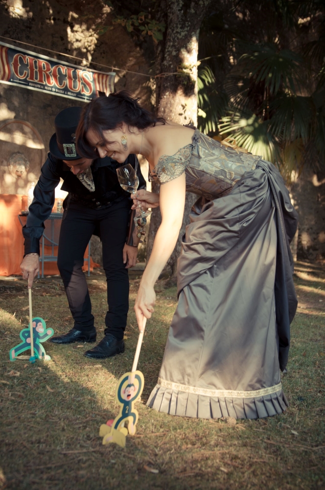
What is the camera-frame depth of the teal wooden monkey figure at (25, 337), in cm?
246.5
